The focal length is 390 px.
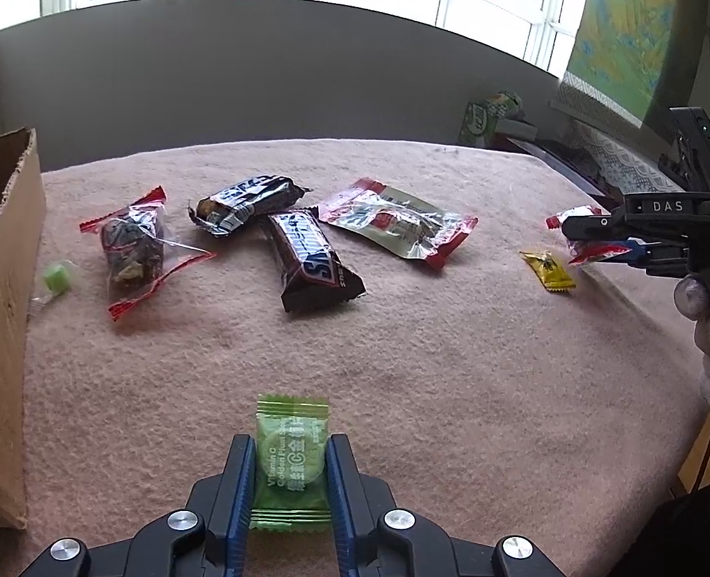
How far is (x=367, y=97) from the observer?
33.41 inches

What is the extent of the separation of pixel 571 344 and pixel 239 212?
0.690 feet

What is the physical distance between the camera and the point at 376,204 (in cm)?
27.4

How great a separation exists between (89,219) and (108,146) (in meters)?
0.57

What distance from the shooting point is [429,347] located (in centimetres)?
17.9

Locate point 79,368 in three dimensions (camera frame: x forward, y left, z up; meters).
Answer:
(0.125, 0.109, -0.029)

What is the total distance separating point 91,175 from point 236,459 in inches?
11.21

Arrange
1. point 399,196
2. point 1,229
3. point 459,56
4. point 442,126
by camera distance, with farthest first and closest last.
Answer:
point 442,126
point 459,56
point 399,196
point 1,229

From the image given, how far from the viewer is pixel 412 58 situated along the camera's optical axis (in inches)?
32.72

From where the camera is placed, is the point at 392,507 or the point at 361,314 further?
the point at 361,314

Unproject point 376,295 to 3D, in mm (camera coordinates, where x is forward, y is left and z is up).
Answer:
(201, -11, -3)

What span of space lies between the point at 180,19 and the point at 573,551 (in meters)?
0.85

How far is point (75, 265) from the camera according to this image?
0.579 ft

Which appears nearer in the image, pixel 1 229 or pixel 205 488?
pixel 205 488

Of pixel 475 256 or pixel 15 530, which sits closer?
pixel 15 530

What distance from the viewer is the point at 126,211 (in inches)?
7.02

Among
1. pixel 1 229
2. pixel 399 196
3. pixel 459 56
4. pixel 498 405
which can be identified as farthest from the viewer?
pixel 459 56

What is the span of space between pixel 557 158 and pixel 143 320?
1.14 m

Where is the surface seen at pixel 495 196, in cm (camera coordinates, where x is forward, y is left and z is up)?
(37.2, -14.4, 9.5)

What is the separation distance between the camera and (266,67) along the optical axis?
2.293ft

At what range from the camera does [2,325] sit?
0.09m

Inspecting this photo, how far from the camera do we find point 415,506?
11.5 centimetres

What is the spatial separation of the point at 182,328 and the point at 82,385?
0.165 ft
